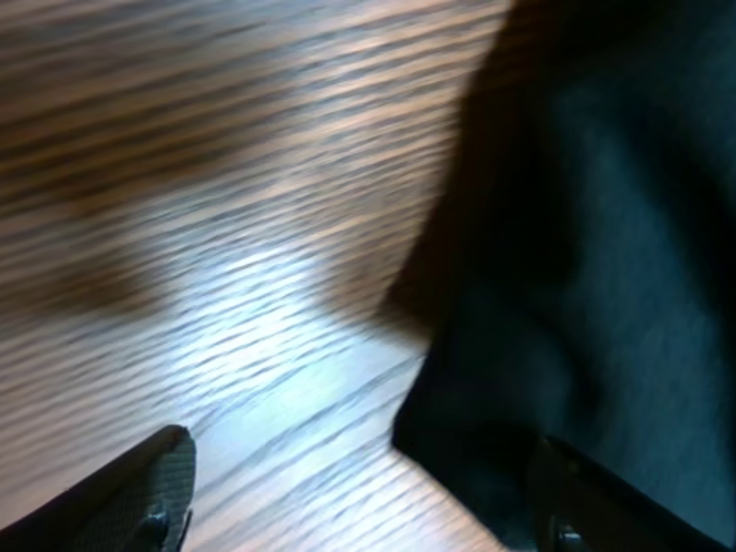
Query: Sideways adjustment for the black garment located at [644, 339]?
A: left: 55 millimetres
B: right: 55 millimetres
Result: B: right: 55 millimetres
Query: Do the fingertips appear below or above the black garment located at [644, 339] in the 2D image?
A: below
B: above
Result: A: below
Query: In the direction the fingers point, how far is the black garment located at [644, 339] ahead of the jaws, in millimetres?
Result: 11 millimetres.
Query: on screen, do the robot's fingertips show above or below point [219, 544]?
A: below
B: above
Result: B: above
